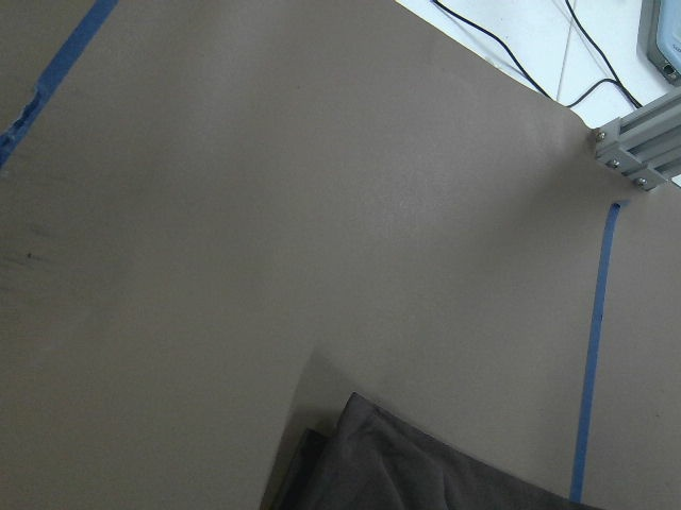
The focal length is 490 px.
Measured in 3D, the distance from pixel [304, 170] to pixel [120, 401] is 16.7 cm.
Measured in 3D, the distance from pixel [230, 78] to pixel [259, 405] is 19.8 cm.
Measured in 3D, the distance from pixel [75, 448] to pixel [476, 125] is 33.3 cm.
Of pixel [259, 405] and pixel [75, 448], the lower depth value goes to pixel [75, 448].
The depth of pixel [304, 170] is 31.3 cm.
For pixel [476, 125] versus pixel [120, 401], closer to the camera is pixel [120, 401].
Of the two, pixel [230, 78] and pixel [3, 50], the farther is pixel [230, 78].
